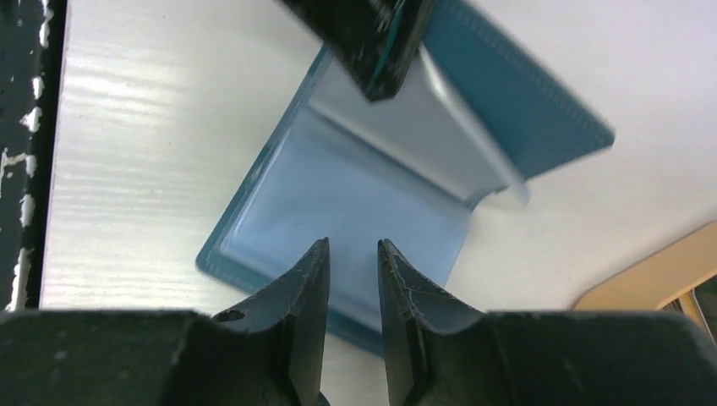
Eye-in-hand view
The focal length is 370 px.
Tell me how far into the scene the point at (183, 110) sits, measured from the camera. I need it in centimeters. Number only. 15.1
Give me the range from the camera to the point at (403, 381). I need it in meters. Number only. 0.078
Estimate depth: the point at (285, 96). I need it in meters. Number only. 0.164
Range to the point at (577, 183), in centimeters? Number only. 20.9
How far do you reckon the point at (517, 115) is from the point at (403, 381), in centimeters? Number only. 9.9
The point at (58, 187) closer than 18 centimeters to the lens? Yes
